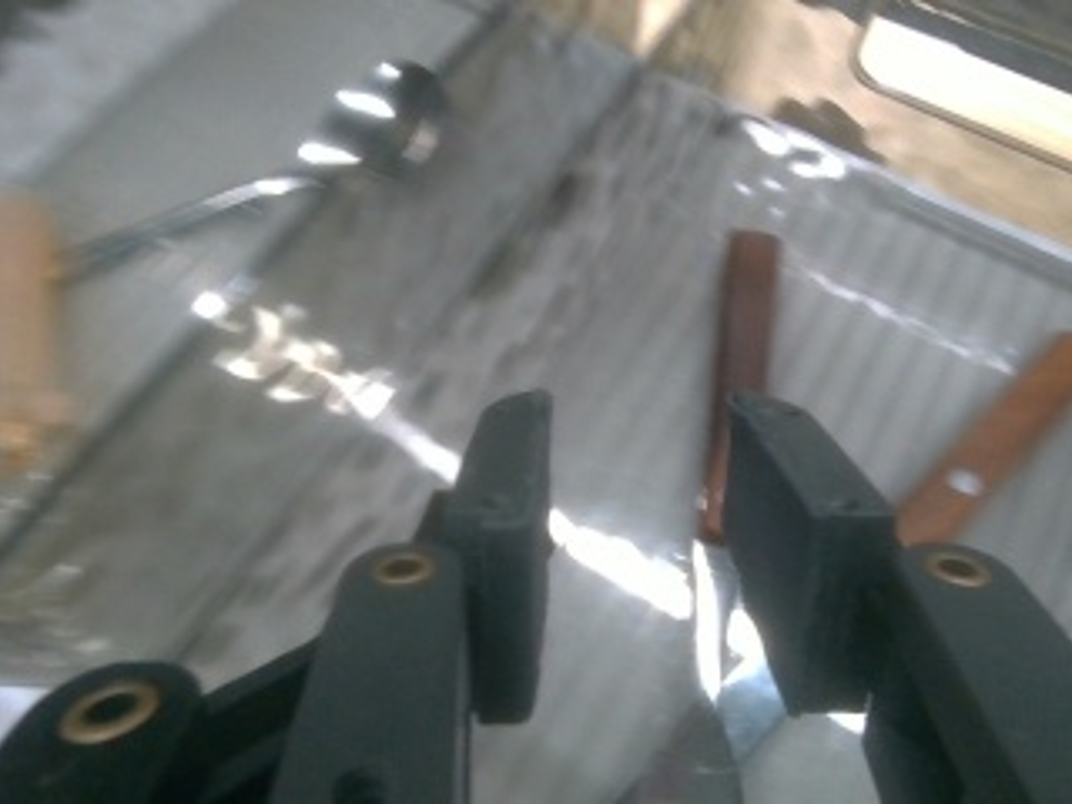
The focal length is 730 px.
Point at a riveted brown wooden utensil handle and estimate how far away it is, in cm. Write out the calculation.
Location: (1013, 427)
Endpoints: (974, 421), (1019, 461)
Apparent size = sqrt((1019 - 974)**2 + (461 - 421)**2) = 60 px
Physical size ~ 1.6 cm
Depth = focal length * physical size / apparent size = 730 * 1.6 / 60 = 19.5 cm
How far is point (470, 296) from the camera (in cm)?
22.2
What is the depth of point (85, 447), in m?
0.122
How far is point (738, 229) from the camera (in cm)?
23.5
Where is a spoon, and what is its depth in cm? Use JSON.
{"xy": [407, 122], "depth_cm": 15.5}
